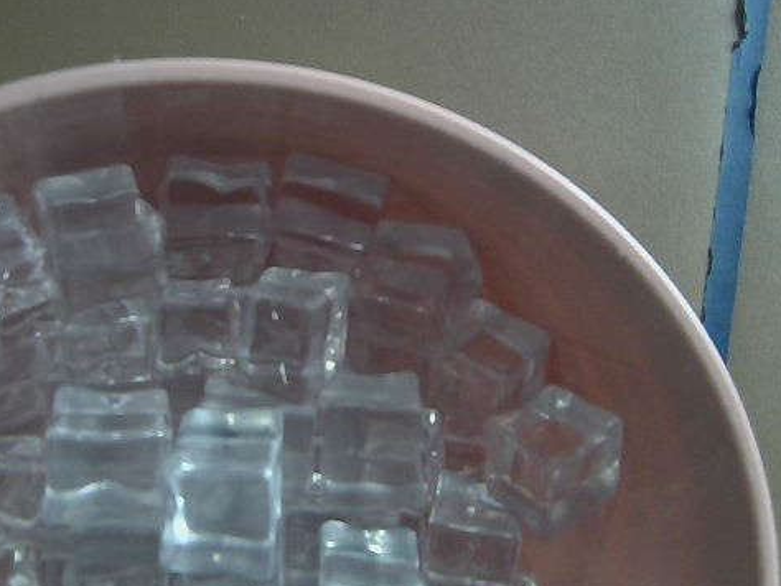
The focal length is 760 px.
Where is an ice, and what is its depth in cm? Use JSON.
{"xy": [551, 469], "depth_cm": 16.9}
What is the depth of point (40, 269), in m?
0.159
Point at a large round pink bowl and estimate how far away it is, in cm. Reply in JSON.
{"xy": [682, 547], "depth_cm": 15.1}
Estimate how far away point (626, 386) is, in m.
0.156
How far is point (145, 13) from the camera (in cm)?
20.7
